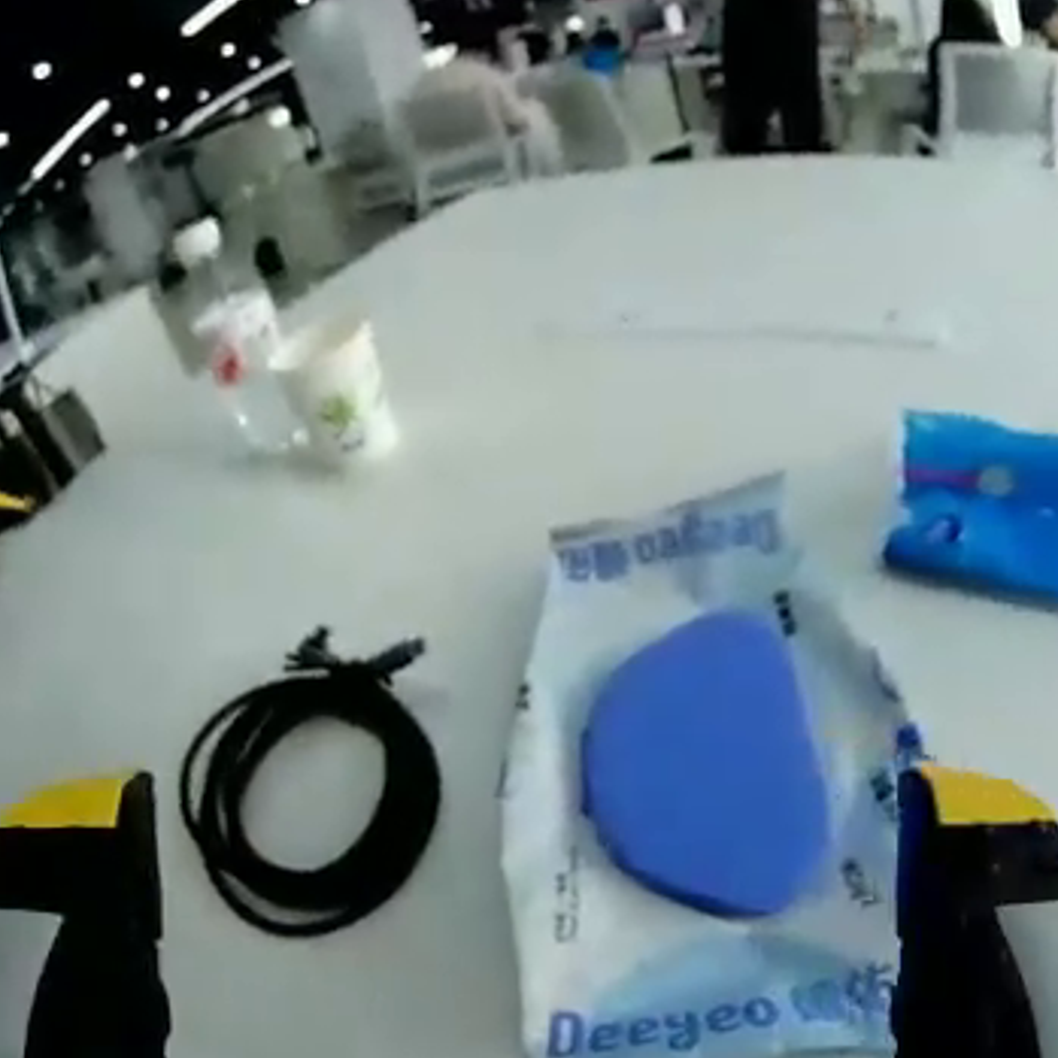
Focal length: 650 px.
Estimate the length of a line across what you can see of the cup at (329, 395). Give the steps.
True size ≈ 5.5 cm
Edges: (293, 406), (381, 382)
Size in the image = √((381 − 293)² + (406 − 382)²) = 91 px
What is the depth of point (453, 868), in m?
0.183
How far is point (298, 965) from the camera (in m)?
0.163
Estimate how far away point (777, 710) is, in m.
0.184
